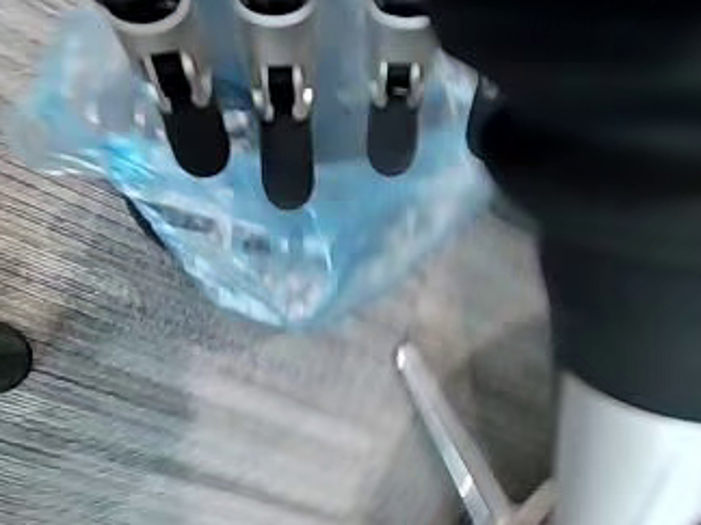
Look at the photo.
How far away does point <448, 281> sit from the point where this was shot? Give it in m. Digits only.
0.72

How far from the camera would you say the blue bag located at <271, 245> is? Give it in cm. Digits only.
32

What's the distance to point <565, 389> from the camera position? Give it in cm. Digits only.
6

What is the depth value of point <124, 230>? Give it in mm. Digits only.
572

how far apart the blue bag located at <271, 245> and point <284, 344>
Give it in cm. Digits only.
33

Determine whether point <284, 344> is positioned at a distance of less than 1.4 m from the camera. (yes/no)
Yes.

